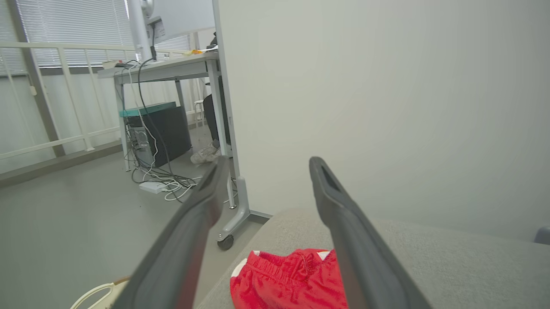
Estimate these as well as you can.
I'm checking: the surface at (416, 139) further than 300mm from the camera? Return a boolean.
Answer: true
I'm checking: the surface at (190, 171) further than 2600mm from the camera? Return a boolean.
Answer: false
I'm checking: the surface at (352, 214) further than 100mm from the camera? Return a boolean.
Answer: false
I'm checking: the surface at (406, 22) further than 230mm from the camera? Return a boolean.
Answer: true
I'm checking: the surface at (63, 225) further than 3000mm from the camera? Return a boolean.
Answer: false
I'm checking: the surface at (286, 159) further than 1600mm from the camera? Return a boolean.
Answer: false
